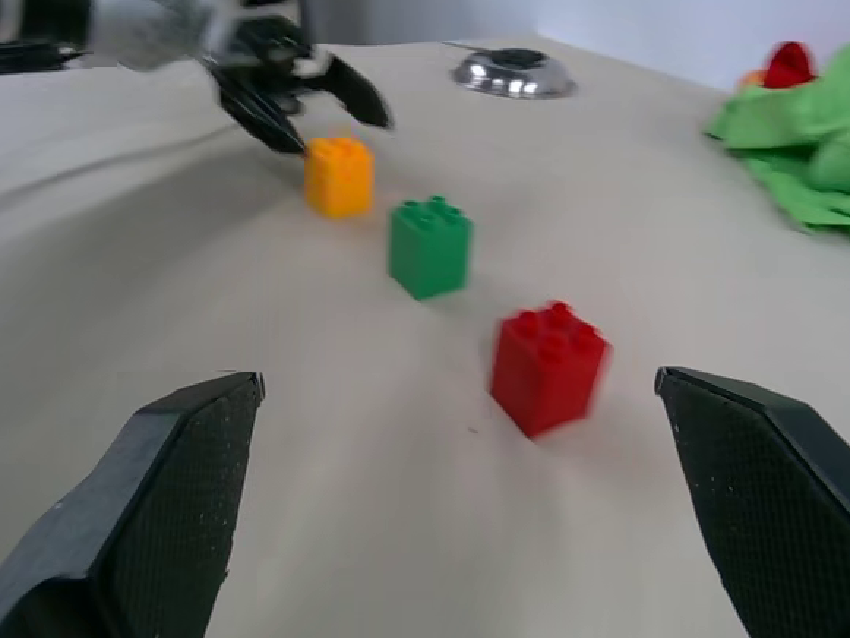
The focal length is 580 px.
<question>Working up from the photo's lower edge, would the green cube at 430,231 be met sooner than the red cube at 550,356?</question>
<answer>no</answer>
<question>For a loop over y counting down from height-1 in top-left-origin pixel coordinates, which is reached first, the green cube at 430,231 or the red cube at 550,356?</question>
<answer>the red cube</answer>
